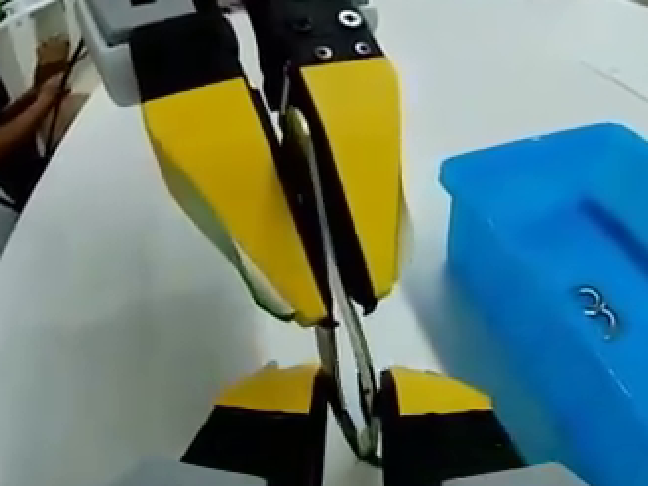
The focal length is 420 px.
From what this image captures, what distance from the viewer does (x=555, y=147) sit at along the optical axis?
180 mm

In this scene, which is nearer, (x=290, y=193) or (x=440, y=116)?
(x=290, y=193)

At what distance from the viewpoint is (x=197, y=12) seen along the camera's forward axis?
0.261 ft

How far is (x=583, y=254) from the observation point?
0.185 metres

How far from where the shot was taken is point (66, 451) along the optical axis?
0.439 feet

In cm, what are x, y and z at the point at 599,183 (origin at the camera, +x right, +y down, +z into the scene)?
(15.5, -2.9, 19.8)

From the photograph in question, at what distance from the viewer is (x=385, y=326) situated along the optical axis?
176mm

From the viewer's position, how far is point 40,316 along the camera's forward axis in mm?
187

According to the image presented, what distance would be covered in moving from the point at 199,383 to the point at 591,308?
0.172m

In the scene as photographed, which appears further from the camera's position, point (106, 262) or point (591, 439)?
point (106, 262)

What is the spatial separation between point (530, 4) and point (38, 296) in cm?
83.2

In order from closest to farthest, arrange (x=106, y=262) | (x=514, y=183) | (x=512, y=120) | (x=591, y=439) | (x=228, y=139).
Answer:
(x=228, y=139)
(x=591, y=439)
(x=514, y=183)
(x=106, y=262)
(x=512, y=120)

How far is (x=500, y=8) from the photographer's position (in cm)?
59.0

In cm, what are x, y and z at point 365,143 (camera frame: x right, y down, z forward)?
(0.8, -1.9, 7.7)

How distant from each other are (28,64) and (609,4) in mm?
3581

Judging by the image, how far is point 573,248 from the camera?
0.622 ft

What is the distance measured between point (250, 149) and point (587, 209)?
0.211 meters

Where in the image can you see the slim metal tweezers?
(357, 334)
